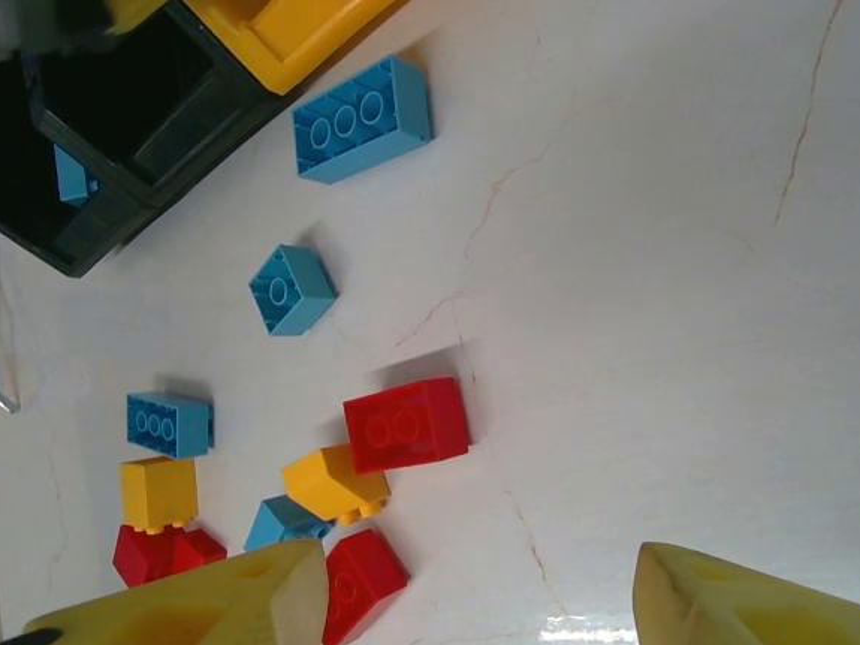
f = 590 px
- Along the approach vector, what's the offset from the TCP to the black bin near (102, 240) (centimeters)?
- 29.1 centimeters.
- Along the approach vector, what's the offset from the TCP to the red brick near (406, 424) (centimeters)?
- 12.9 centimeters.
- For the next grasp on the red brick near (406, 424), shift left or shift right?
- From what I can see, left.
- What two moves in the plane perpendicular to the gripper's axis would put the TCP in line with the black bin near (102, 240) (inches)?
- You'd move 9.4 inches left and 1.0 inches down.
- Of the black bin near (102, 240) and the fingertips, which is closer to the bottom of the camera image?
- The fingertips are closer to the bottom edge than the black bin near (102, 240).
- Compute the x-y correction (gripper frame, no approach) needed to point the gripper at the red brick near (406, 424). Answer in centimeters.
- Go 2.9 centimeters left and 5.7 centimeters down.
